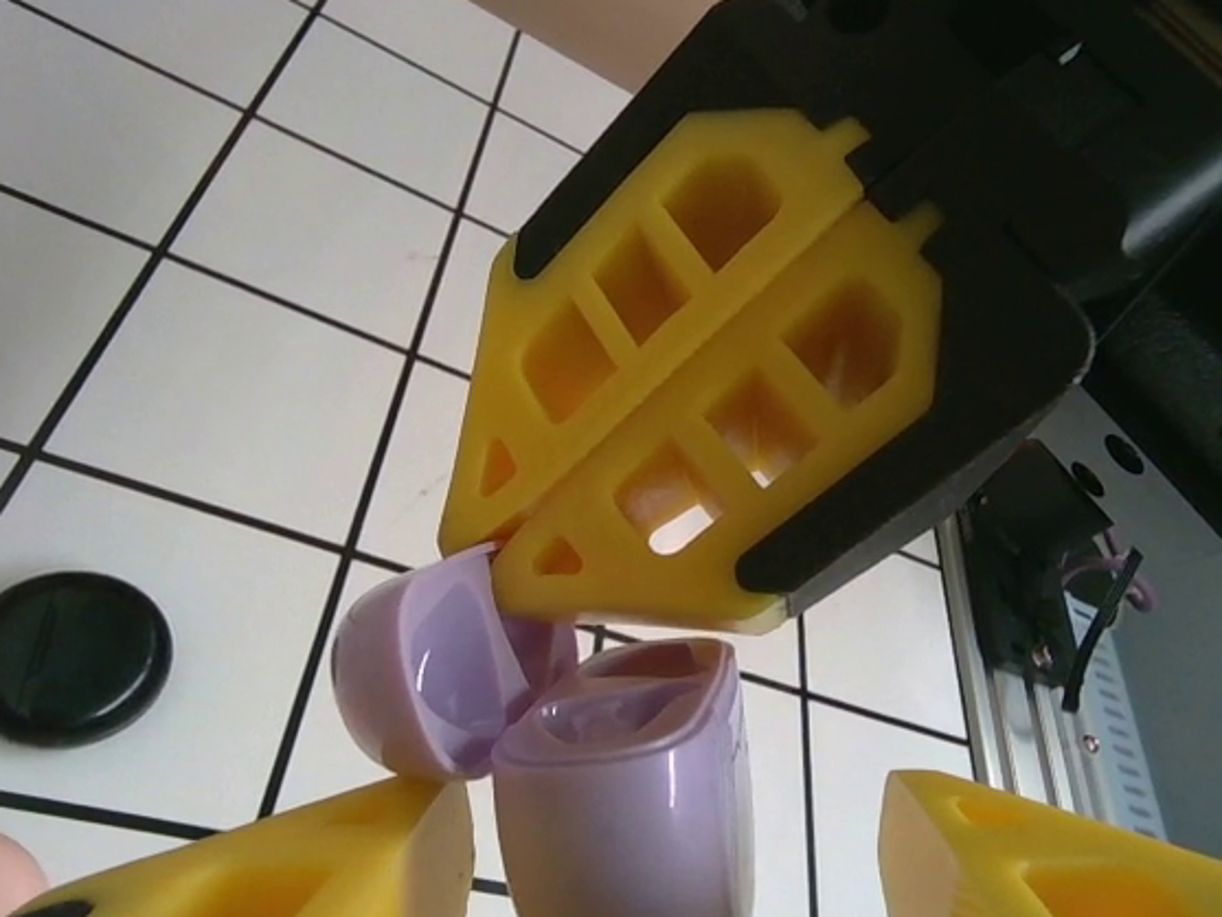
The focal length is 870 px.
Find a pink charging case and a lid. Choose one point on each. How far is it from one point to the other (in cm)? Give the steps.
Pink charging case: at (613, 753), depth: about 7.3 cm
Lid: at (66, 648), depth: about 23.1 cm
Difference across the image: about 15.8 cm
Depth difference = 23.1 - 7.3 = 15.8 cm
Straight-line distance = sqrt(difference across the image^2 + depth difference^2) = sqrt(15.8^2 + 15.8^2) = 22.3 cm
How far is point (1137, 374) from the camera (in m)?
0.107
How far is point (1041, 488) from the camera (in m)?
0.475
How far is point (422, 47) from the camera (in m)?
0.480
